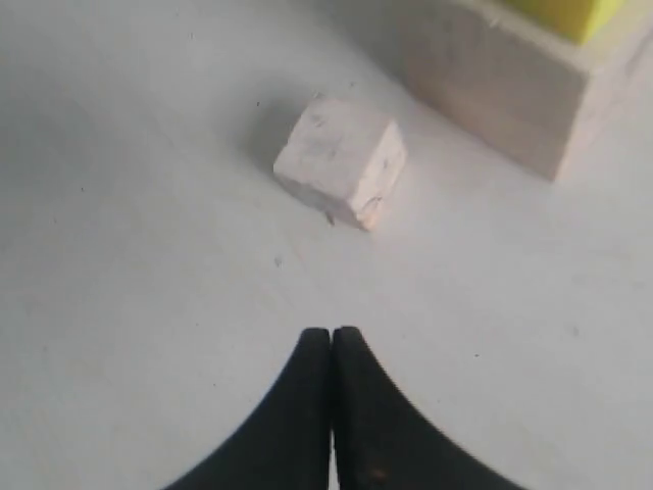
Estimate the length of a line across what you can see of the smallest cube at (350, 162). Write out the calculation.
True size ≈ 5.2 cm
Opposite edges: (292, 134), (393, 184)
Apparent size = √((393 − 292)² + (184 − 134)²) = 113 px
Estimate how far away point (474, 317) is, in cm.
21.0
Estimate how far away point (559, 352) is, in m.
0.20
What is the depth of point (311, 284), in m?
0.24
